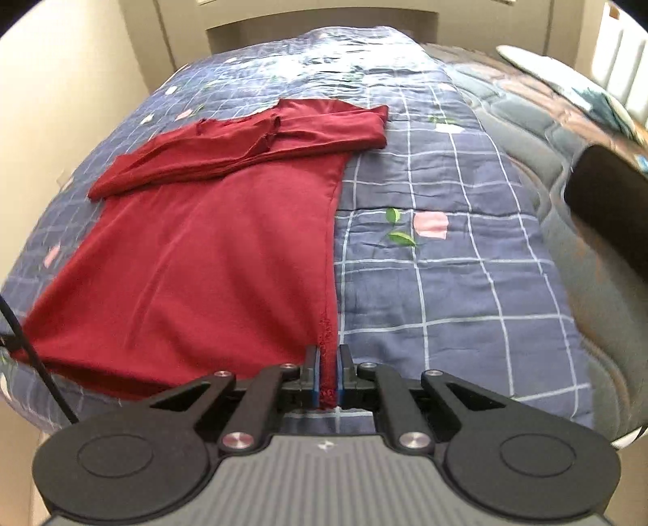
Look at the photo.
camera range to point (327, 91): 0.524 meters
farther of point (280, 132) and point (126, 90): point (126, 90)
depth to the blue checked quilt @ (445, 259): 0.270 meters
point (369, 317) observed depth: 0.243 meters
depth of point (364, 162): 0.366 meters
